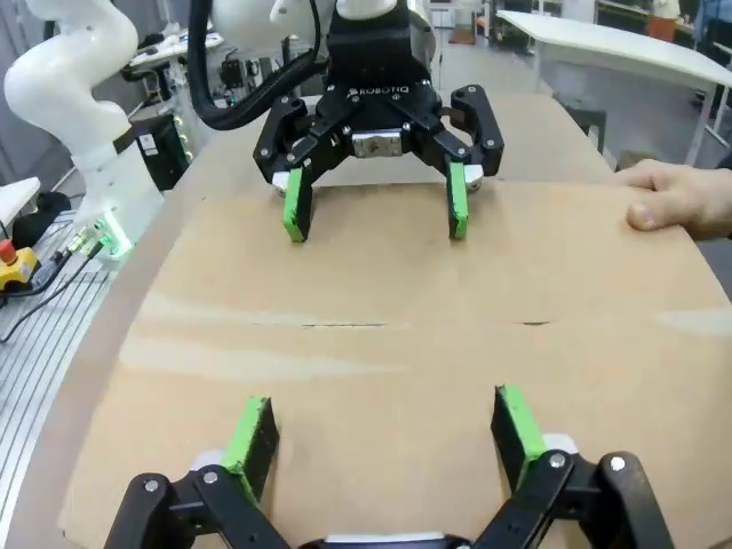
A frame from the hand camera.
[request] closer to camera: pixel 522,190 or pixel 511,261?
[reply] pixel 511,261
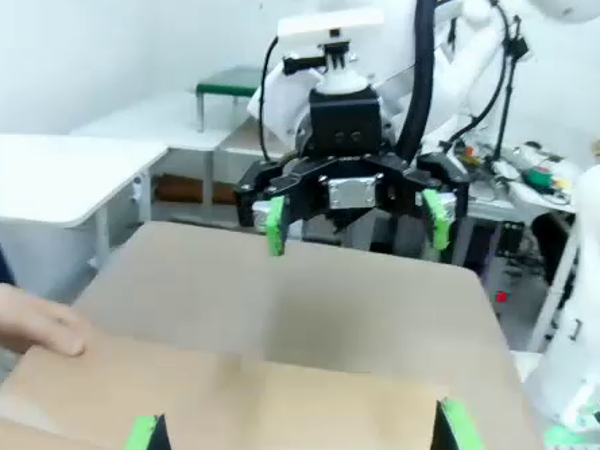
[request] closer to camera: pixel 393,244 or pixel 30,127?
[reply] pixel 30,127
